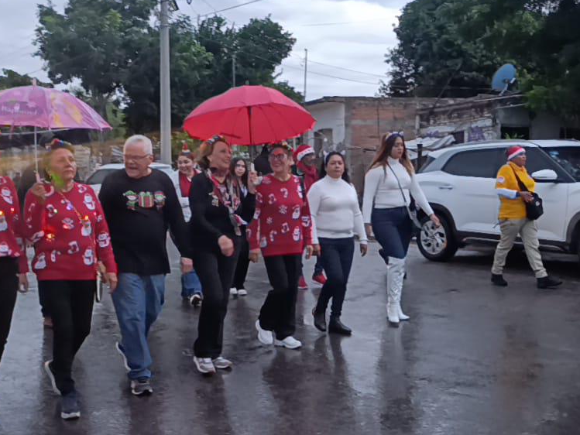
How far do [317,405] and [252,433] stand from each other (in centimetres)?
65

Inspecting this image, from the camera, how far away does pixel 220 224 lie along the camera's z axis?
5926 mm

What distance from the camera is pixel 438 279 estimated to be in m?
10.2

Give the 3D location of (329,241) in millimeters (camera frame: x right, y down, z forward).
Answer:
(333, 198, 6876)

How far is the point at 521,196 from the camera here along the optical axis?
9.21 m

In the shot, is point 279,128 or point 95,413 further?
point 279,128

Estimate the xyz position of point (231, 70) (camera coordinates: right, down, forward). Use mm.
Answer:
(-2533, -6410, 35752)

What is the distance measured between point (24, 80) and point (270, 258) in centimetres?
2712

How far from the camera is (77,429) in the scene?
188 inches

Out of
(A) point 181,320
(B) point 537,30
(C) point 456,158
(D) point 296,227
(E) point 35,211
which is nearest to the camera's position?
(E) point 35,211

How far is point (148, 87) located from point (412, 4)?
11850mm

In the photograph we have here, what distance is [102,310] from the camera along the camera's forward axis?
843 centimetres

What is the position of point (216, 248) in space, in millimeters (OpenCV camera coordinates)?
(-519, 216, 5808)

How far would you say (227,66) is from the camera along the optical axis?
117 ft

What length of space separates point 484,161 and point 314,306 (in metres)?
3.98

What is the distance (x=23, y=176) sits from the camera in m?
7.80

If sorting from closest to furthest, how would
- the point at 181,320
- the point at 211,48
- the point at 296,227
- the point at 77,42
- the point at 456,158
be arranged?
the point at 296,227 → the point at 181,320 → the point at 456,158 → the point at 77,42 → the point at 211,48

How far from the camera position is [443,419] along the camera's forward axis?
4.82 metres

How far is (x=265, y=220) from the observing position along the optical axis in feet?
21.1

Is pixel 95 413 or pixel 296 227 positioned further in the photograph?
pixel 296 227

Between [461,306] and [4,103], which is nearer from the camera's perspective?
[4,103]

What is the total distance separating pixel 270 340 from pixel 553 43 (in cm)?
1095

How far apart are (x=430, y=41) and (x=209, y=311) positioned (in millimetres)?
31067
